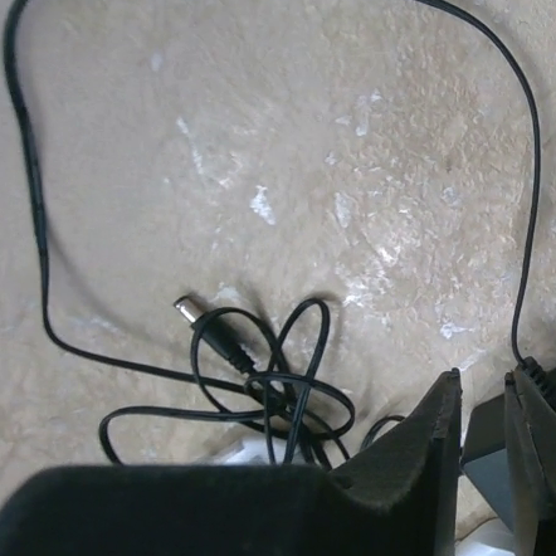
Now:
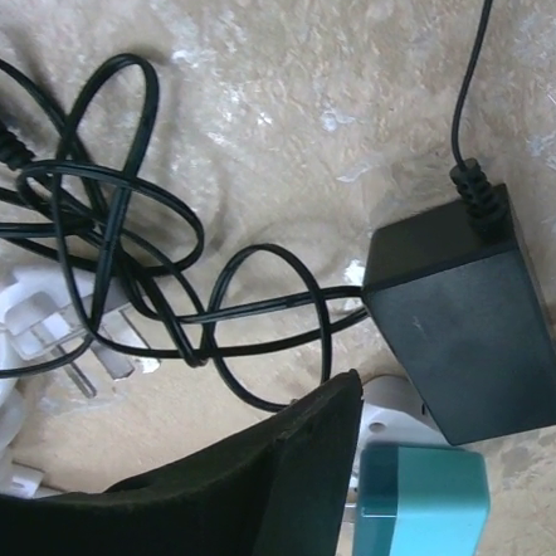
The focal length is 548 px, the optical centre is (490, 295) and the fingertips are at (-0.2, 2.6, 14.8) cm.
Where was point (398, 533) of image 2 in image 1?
out of view
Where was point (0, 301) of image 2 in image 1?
[232, 462]
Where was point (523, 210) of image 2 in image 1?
out of view
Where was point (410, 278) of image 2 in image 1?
[493, 450]
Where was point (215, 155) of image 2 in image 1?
[369, 357]
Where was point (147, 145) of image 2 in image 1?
[322, 355]
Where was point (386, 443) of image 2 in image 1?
out of view
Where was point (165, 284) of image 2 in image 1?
[327, 446]
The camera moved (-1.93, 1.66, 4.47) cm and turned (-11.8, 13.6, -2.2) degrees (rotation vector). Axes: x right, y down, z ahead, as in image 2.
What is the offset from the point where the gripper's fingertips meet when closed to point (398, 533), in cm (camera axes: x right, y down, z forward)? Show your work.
Same point in image 1: out of view, so can't triangulate
Estimated depth: about 18.4 cm
Right of the camera = (x - centre x) * depth / focal length = (398 - 490) * 18.4 / 548 = -3.1 cm
Down from the camera = (y - centre y) * depth / focal length = (533 - 295) * 18.4 / 548 = 8.0 cm
From the fingertips = (right, down, depth) - fingertips = (-3.1, 8.0, 18.4) - (-0.2, 2.6, 14.8) = (-2.9, 5.4, 3.6) cm
Between the fingers? no
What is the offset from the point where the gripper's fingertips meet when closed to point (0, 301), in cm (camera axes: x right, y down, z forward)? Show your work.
Same point in image 1: (232, 462)
Lens distortion: small
Corrected for the turn = (232, 462) rotated by (11.8, -13.6, 2.2) degrees = (60, 347)
Disparity in x = 60 - 0 = 60 px
Pixels from centre = 60 - 490 = -430 px
Depth = (focal length * move right - pixels from centre * move ahead) / disparity = (548 * (-1.93) - (-430) * 4.47) / 60 = (-1057.64 - (-1922.1)) / 60 = 864.46 / 60 = 14.4 cm
Right of the camera: about -13.1 cm
Down from the camera: about 0.1 cm
From the fingertips = (right, down, depth) - fingertips = (-13.1, 0.1, 14.4) - (-0.2, 2.6, 14.8) = (-12.9, -2.5, -0.4) cm
Between the fingers? no
